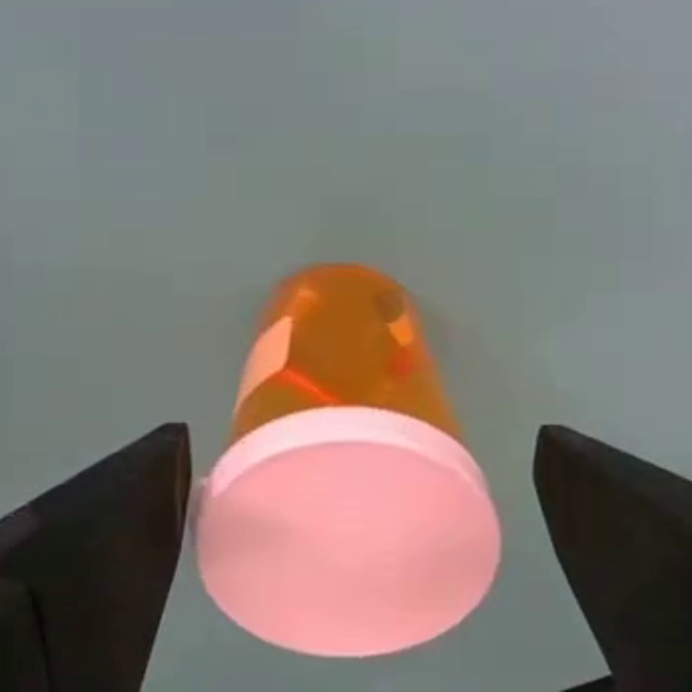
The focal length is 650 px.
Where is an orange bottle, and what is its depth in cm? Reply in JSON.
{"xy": [347, 525], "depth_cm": 8.6}
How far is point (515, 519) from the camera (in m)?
0.182
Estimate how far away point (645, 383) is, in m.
0.159
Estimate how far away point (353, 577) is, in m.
0.090
